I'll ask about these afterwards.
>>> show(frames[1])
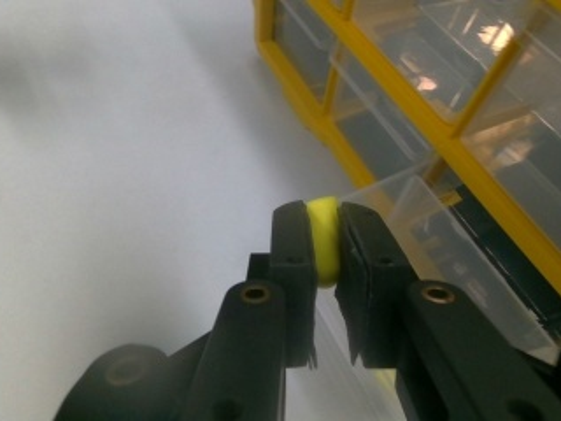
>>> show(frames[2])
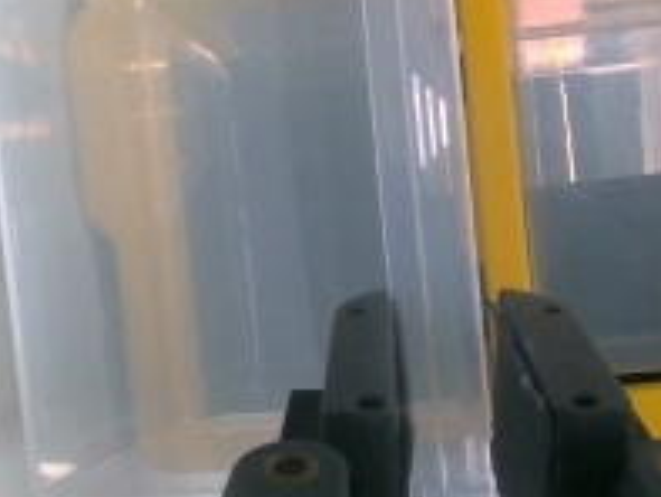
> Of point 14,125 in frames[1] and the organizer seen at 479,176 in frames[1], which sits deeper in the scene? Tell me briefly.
Point 14,125 in frames[1].
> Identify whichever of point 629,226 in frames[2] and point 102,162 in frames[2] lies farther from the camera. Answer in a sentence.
It's point 629,226 in frames[2].
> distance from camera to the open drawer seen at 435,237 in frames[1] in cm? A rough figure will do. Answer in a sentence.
The open drawer seen at 435,237 in frames[1] sits about 23 centimeters away.
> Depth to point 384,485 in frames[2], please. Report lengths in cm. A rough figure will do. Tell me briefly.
Roughly 8 centimeters.
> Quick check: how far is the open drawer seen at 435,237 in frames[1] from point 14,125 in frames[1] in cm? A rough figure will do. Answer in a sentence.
My estimate is 37 centimeters.
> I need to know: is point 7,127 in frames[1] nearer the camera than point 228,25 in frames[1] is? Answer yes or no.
yes
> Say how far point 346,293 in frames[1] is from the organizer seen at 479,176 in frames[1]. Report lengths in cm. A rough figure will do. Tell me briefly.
roughly 15 centimeters
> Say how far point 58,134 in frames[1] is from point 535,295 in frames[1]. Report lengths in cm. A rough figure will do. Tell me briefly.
About 39 centimeters, straight-line.
